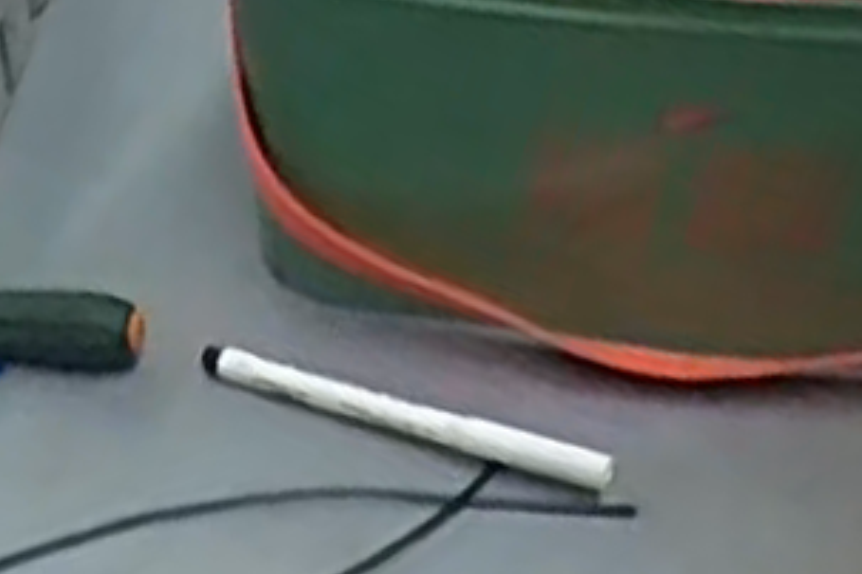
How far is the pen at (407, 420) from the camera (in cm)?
59.6
